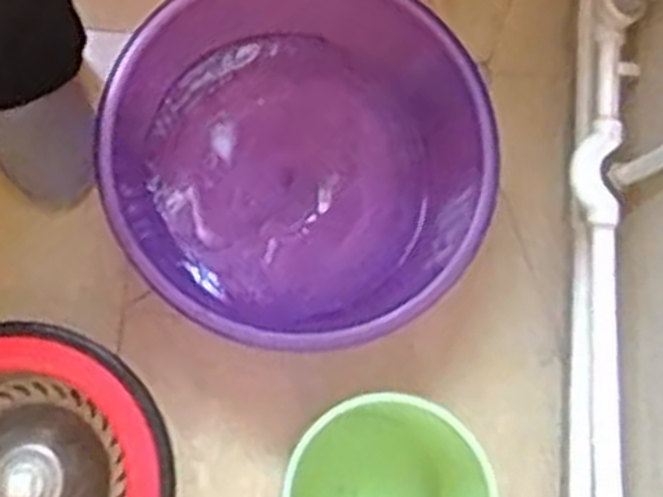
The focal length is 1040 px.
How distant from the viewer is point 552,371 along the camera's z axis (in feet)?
3.546

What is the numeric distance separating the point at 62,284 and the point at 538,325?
489 mm

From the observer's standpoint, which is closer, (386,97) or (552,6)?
(386,97)

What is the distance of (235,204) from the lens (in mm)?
1052

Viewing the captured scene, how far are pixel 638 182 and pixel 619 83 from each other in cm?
10.3

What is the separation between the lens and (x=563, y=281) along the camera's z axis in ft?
3.624

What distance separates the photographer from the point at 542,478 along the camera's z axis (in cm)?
104.7

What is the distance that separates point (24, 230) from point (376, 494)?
44.0 centimetres

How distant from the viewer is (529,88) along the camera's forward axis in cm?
116.6

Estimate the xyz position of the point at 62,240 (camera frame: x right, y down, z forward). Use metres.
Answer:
(-0.278, -0.009, 1.054)

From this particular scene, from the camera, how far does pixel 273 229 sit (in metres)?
1.042

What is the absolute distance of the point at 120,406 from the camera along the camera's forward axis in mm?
819

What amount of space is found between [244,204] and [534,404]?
13.82 inches

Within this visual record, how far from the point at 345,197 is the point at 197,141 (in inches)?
6.50

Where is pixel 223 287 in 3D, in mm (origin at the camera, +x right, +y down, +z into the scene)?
(-106, 36, 1014)

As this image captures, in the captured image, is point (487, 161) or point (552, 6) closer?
point (487, 161)

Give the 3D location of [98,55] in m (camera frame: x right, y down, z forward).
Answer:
(-0.261, -0.217, 1.133)

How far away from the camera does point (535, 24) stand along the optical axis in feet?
3.909

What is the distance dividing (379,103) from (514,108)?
179 millimetres

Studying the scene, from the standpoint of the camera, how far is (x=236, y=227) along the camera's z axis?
104.2 centimetres
